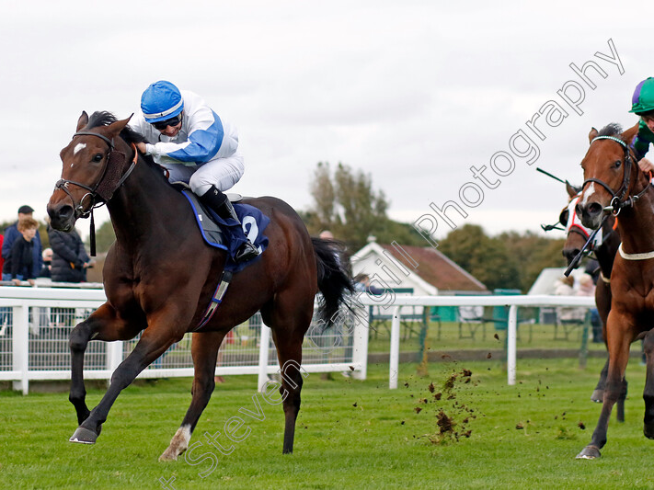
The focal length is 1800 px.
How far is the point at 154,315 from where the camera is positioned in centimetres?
963

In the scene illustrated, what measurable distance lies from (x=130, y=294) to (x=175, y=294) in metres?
0.24

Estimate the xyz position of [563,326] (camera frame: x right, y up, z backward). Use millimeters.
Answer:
(3470, -1202, -26418)

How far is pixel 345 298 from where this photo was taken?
48.0 ft

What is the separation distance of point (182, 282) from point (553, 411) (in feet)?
25.5

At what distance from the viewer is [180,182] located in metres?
10.6

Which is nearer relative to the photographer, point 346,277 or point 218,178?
point 218,178

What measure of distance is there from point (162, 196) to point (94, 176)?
1.06m

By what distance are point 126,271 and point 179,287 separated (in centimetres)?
30

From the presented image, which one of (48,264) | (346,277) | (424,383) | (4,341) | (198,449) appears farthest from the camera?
(48,264)

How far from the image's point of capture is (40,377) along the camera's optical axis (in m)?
16.8

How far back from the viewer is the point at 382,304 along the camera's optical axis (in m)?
19.7

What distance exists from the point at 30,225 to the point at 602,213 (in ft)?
34.7

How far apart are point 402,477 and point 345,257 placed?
4137 mm

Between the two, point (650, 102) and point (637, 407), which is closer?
point (650, 102)

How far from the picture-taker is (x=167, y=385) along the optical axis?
1920 cm

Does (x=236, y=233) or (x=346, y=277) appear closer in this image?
(x=236, y=233)

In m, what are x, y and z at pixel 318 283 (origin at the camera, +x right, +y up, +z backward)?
(-0.06, -0.29, -13.34)

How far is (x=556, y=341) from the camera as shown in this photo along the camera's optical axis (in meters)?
26.4

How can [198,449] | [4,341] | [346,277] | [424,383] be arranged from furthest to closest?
[424,383]
[4,341]
[346,277]
[198,449]

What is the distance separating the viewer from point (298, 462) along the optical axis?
10.6 meters

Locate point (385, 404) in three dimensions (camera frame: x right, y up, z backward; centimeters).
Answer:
(55, -150, -1685)

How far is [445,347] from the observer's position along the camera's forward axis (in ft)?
77.3
